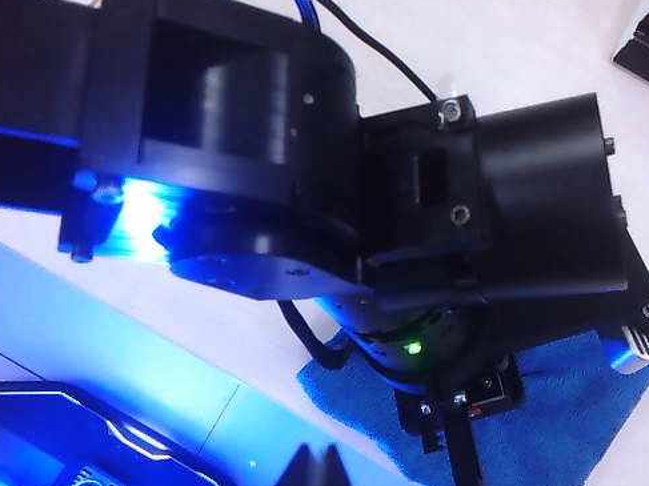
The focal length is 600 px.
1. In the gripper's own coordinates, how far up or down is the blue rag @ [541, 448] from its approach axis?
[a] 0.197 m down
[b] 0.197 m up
a
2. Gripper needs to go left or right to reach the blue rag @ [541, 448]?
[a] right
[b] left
a
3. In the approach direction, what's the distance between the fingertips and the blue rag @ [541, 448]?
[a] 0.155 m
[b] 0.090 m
a
